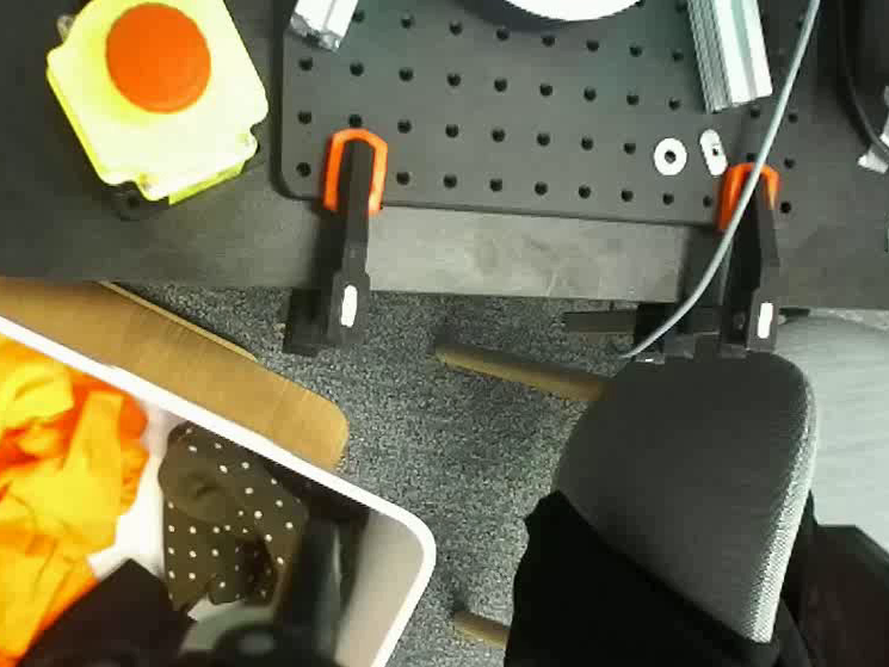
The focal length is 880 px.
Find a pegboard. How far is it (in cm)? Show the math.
Location: (520, 111)
Edges: (281, 88), (763, 117)
Size in the image = √((763 - 281)² + (117 - 88)²) = 483 px
Physical size ≈ 26.7 cm
Distance from the camera = focal length · physical size / size in the image = 880 · 26.7 / 483 = 48.6 cm
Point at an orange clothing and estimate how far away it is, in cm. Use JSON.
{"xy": [22, 455], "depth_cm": 51.1}
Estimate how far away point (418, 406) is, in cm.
131.4
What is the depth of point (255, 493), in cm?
51.6
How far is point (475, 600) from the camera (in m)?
1.38
